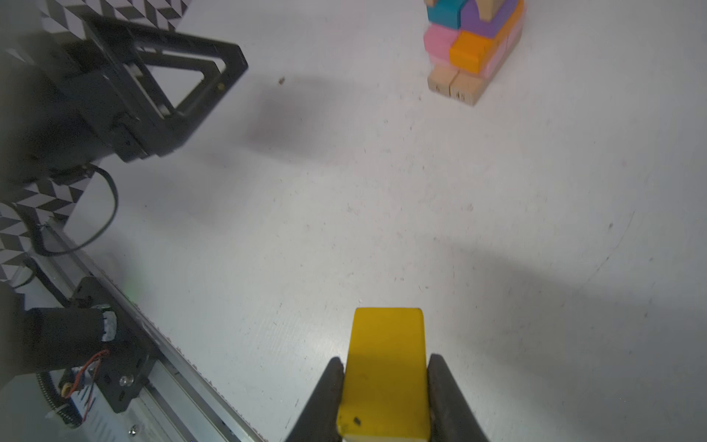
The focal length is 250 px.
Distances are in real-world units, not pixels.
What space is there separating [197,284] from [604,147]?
394mm

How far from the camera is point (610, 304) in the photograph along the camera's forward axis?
0.525 feet

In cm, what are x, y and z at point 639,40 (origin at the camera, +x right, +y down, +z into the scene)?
(21.4, -14.1, 19.4)

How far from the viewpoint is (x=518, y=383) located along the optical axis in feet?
0.54

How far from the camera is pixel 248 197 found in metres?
0.28

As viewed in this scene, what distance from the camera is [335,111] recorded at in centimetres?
27.1

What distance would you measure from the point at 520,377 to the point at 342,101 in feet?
0.93

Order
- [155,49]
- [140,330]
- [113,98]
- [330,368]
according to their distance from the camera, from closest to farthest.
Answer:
[330,368] < [113,98] < [155,49] < [140,330]

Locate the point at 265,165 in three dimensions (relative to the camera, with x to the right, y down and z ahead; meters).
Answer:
(-0.118, -0.068, 0.284)

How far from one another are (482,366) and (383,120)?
0.22m

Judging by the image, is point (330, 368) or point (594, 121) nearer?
point (330, 368)

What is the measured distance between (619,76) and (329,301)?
0.29 meters

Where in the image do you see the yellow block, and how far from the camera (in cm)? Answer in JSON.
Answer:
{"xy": [386, 344], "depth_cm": 8.5}

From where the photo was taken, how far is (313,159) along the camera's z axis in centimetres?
26.4

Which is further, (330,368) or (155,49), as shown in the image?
(155,49)

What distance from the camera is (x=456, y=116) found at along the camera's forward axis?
22.6cm

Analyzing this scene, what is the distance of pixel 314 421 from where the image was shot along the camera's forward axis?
0.199 feet

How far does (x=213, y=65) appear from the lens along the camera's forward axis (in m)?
0.18
